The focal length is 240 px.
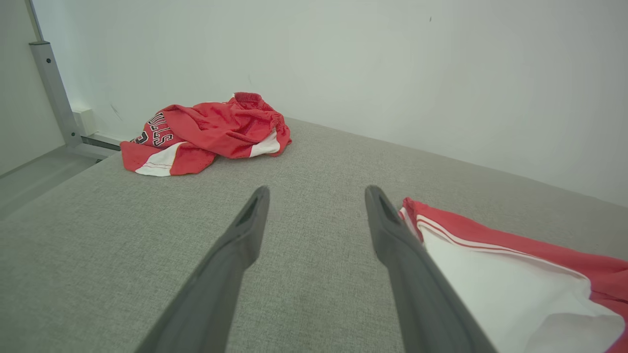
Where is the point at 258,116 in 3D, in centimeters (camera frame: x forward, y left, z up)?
(33.4, 8.0, 9.8)

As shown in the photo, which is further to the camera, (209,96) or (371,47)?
(209,96)

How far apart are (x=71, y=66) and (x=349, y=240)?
1.009 metres

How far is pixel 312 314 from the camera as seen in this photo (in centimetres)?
18.1

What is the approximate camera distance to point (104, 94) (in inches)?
28.47

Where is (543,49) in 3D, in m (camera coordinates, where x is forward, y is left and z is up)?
(0.498, -0.508, 0.304)

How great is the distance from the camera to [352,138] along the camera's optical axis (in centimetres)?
45.3

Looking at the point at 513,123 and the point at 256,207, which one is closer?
the point at 256,207

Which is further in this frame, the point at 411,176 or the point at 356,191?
the point at 411,176

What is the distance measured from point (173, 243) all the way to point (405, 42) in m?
0.608

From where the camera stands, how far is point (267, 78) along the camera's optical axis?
0.628 meters

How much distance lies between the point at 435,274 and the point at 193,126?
1.067ft

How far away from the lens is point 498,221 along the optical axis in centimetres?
30.0

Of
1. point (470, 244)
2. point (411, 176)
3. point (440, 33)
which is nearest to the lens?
point (470, 244)

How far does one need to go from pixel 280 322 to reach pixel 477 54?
0.666 meters

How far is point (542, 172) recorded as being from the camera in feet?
2.079

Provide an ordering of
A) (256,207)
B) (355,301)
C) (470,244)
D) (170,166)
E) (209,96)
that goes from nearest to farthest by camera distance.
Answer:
(256,207), (355,301), (470,244), (170,166), (209,96)

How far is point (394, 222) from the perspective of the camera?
3.27 inches

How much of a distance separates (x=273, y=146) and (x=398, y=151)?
0.787 ft

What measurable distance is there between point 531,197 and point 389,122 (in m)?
0.355

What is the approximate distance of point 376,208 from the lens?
3.56 inches

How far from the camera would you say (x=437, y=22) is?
0.511 m

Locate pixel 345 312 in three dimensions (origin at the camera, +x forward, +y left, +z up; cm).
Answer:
(18.6, -2.4, -10.0)
